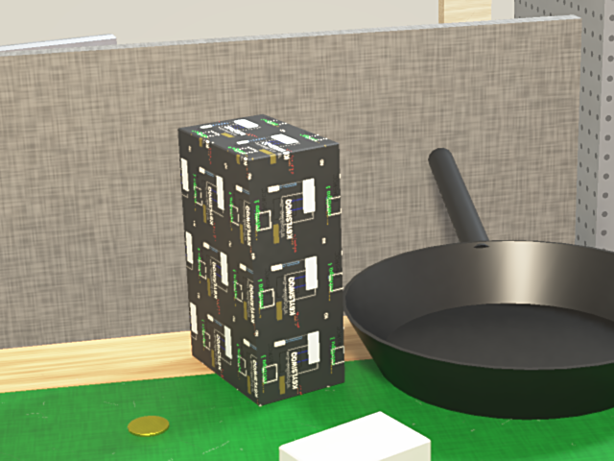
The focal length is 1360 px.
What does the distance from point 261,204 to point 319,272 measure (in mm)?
67

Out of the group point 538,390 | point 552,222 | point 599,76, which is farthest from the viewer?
point 599,76

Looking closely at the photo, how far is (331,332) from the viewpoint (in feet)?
2.931

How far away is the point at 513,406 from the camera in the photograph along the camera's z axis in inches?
33.15

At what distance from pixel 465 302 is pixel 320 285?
18.4 centimetres

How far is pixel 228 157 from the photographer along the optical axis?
2.786 ft

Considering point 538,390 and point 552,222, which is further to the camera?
point 552,222

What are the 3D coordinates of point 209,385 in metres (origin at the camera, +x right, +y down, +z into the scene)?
(-0.065, 0.104, 0.913)

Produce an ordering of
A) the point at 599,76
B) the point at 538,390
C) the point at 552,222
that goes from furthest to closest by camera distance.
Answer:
the point at 599,76 > the point at 552,222 > the point at 538,390

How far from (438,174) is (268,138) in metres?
0.310

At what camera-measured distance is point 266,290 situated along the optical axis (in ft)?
2.816

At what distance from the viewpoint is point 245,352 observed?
0.882 metres

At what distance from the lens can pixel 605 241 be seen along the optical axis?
6.082ft

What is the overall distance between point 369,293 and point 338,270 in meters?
0.099

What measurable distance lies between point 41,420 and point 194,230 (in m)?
0.160

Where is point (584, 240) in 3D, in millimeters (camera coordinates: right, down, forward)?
(385, 14, 1891)

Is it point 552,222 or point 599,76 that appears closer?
point 552,222

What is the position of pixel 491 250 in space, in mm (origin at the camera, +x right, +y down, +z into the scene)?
(140, 15, 1036)

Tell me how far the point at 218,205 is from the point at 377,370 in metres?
0.162

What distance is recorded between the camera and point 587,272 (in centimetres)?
101.3

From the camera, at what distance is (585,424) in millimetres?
843

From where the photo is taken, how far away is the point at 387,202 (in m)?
1.221
